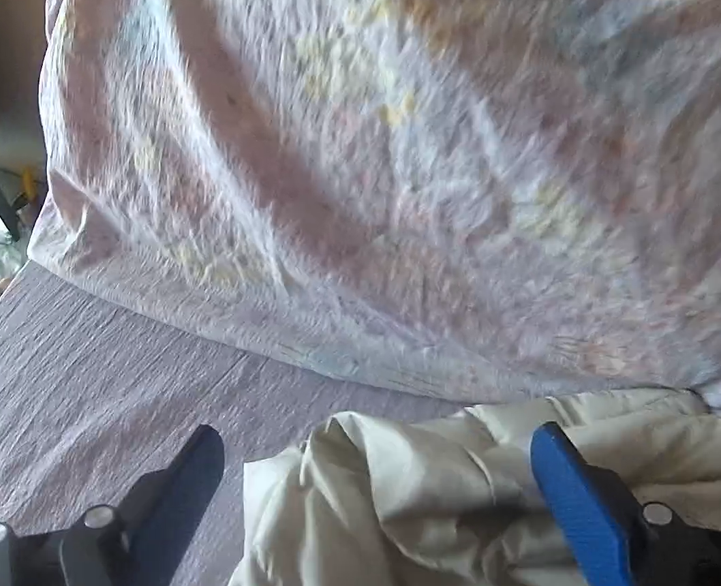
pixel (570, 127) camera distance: 5 inches
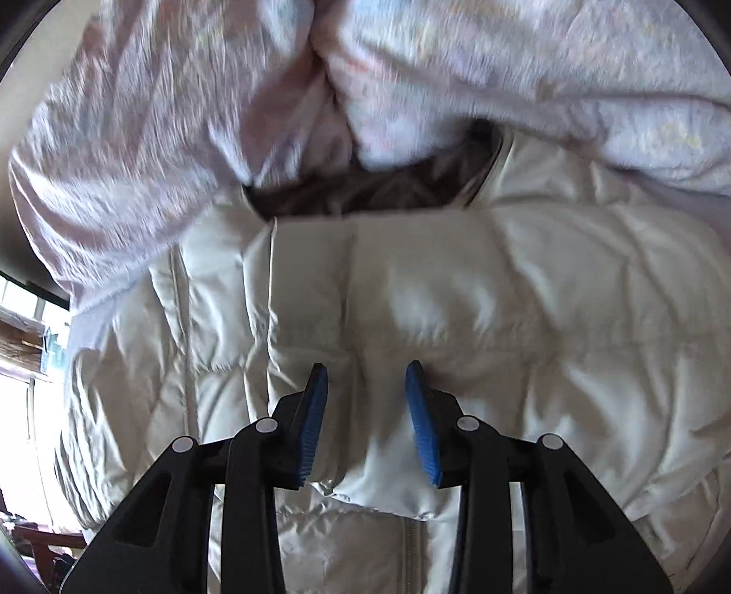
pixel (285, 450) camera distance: 3 inches
